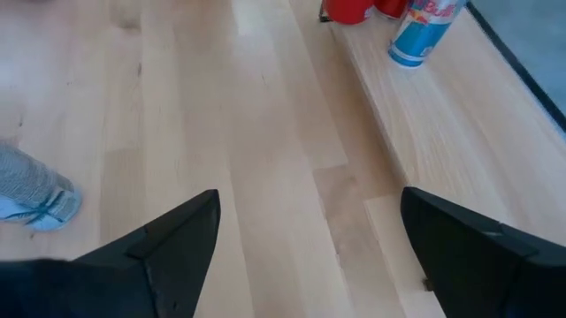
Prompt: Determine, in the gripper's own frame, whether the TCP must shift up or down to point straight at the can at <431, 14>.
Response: It's up.

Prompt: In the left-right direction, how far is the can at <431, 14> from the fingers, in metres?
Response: From here, 0.143 metres right.

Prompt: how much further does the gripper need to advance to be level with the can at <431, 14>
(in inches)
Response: The can at <431, 14>: 9.2 inches.

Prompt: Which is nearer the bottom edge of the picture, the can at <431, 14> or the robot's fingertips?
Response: The robot's fingertips are nearer the bottom of the picture than the can at <431, 14>.

